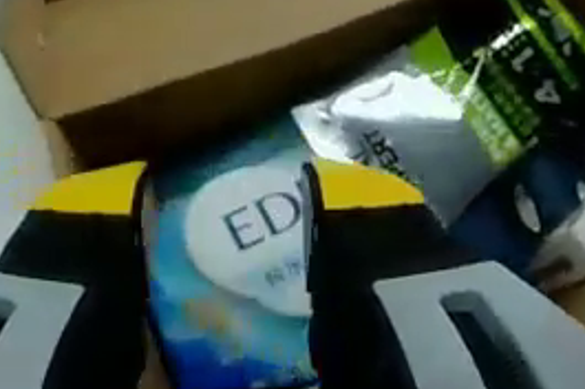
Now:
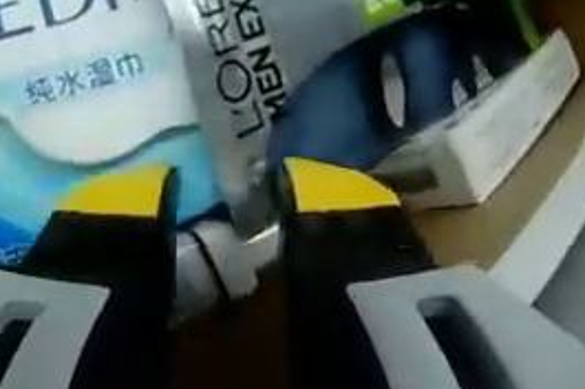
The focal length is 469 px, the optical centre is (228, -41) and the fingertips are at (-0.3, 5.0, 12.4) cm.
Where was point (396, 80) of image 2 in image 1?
[527, 200]
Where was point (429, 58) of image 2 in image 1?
[552, 174]
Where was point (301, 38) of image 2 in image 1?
[448, 196]
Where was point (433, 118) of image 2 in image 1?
[564, 216]
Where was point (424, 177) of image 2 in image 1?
[560, 264]
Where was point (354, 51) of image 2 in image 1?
[489, 192]
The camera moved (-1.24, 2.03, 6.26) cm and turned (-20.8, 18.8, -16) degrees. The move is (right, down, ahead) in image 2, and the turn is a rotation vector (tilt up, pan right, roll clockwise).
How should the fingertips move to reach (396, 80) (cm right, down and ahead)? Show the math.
Same point in image 1: (527, 200)
Lens distortion: too large to triangulate
Depth by eye ~ 14.5 cm
Right of the camera ~ 5.6 cm
Down from the camera ~ 4.0 cm
Offset = (right, down, depth) - fingertips = (5.6, 4.0, 14.5) - (-0.3, 5.0, 12.4) = (5.9, -1.0, 2.1) cm
Would closing now pinch that exact spot? no
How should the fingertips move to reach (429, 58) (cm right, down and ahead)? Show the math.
Same point in image 1: (552, 174)
Lens distortion: too large to triangulate
Depth by eye ~ 15.3 cm
Right of the camera ~ 7.1 cm
Down from the camera ~ 3.5 cm
Offset = (right, down, depth) - fingertips = (7.1, 3.5, 15.3) - (-0.3, 5.0, 12.4) = (7.4, -1.5, 2.9) cm
Would closing now pinch that exact spot? no
